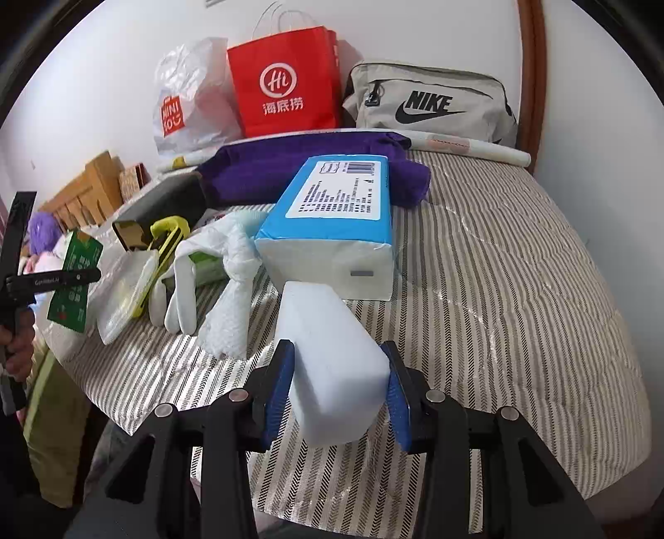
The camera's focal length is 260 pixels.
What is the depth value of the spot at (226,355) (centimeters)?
16.7 cm
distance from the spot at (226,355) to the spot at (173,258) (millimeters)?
101 mm
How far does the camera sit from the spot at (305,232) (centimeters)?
15.6 cm
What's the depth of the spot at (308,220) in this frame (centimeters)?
16.3 cm
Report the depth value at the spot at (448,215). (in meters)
0.264 m
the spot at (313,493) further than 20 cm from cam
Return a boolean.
false
